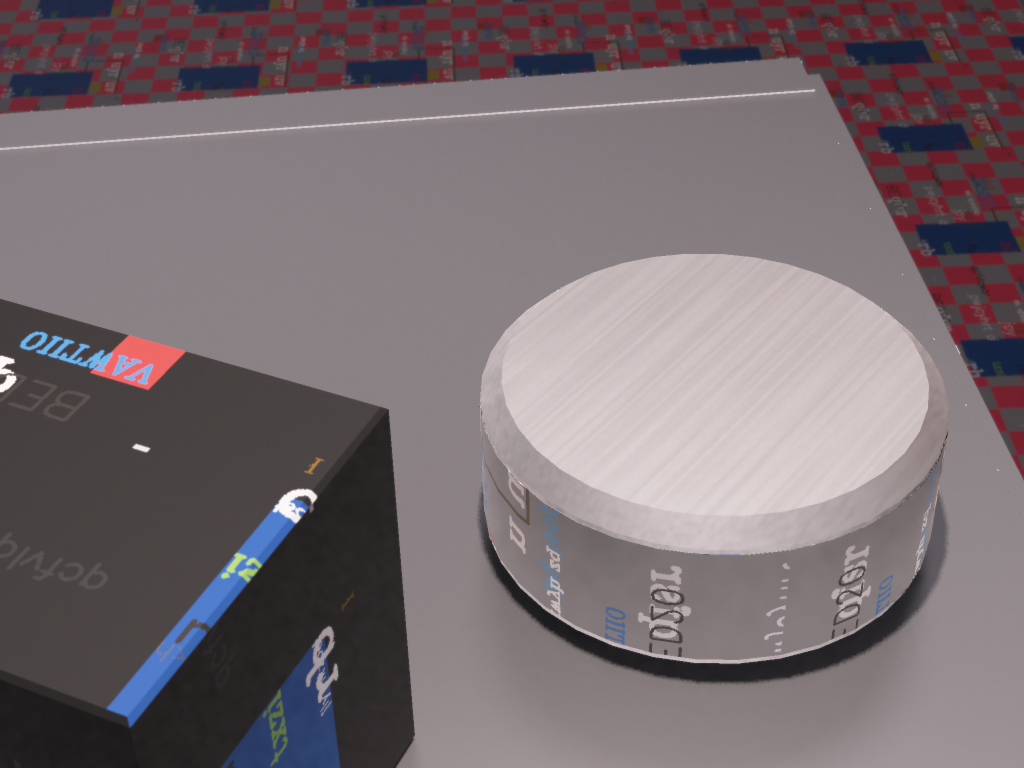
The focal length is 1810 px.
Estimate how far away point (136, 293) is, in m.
0.412
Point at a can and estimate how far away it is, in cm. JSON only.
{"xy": [711, 457], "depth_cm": 30.9}
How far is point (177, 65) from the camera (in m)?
2.925
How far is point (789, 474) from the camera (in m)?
0.306
